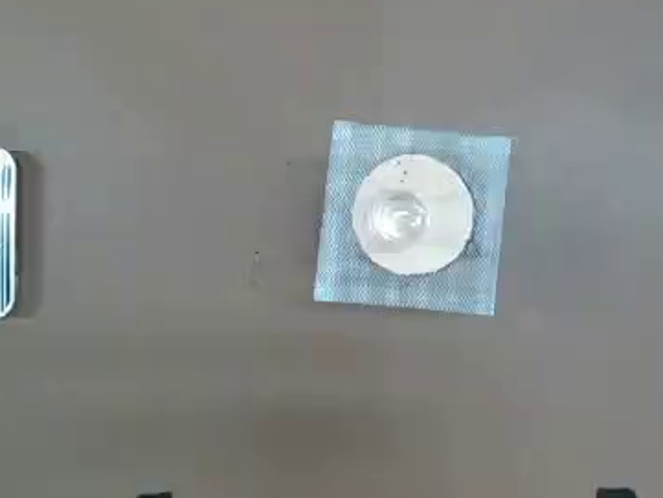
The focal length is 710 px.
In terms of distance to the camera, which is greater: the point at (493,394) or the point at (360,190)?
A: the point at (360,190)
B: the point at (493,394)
B
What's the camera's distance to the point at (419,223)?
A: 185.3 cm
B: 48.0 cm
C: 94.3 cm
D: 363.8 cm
B
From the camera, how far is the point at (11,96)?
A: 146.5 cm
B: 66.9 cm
B
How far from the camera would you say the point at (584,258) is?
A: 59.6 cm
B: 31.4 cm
A
